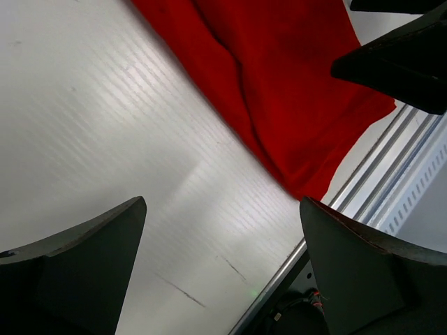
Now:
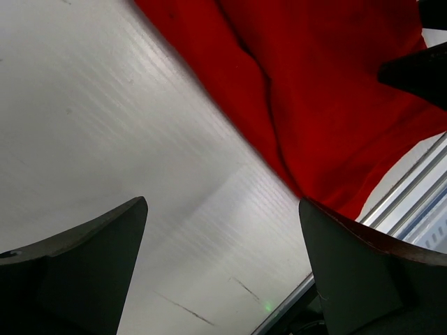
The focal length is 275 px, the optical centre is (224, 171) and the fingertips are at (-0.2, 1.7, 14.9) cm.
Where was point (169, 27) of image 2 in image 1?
[160, 23]
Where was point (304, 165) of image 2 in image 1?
[275, 143]
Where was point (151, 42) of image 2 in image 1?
[144, 37]
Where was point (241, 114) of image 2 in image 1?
[220, 97]
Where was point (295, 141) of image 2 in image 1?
[266, 120]
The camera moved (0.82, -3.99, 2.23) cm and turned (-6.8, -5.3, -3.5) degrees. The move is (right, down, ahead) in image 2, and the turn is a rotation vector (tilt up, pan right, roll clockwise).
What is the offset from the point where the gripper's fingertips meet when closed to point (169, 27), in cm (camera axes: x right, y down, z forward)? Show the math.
Same point in image 1: (160, 23)
Lens distortion: small
Without the rotation = (160, 23) rotated by (6.8, 5.3, 3.5) degrees = (193, -22)
Parallax in y = -22 - 27 = -49 px
Pixels from centre = -22 - 171 = -193 px
Depth = (focal length * move down - pixels from centre * move ahead) / parallax = (275 * (-3.99) - (-193) * 2.23) / (-49) = (-1097.25 - (-430.39)) / (-49) = -666.86 / (-49) = 13.6 cm
Right of the camera = (x - centre x) * depth / focal length = (169 - 224) * 13.6 / 275 = -2.7 cm
Down from the camera = (y - centre y) * depth / focal length = (27 - 171) * 13.6 / 275 = -7.1 cm
Offset = (right, down, depth) - fingertips = (-2.7, -7.1, 13.6) - (-0.2, 1.7, 14.9) = (-2.5, -8.8, -1.3) cm
Between the fingers? no
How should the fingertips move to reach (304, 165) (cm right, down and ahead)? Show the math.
Same point in image 1: (275, 143)
Lens distortion: small
Without the rotation = (275, 143) rotated by (6.8, 5.3, 3.5) degrees = (306, 113)
Parallax in y = 113 - 165 = -52 px
Pixels from centre = 113 - 171 = -58 px
Depth = (focal length * move down - pixels from centre * move ahead) / parallax = (275 * (-3.99) - (-58) * 2.23) / (-52) = (-1097.25 - (-129.34)) / (-52) = -967.91 / (-52) = 18.6 cm
Right of the camera = (x - centre x) * depth / focal length = (304 - 224) * 18.6 / 275 = 5.4 cm
Down from the camera = (y - centre y) * depth / focal length = (165 - 171) * 18.6 / 275 = -0.4 cm
Offset = (right, down, depth) - fingertips = (5.4, -0.4, 18.6) - (-0.2, 1.7, 14.9) = (5.6, -2.1, 3.7) cm
Between the fingers? no
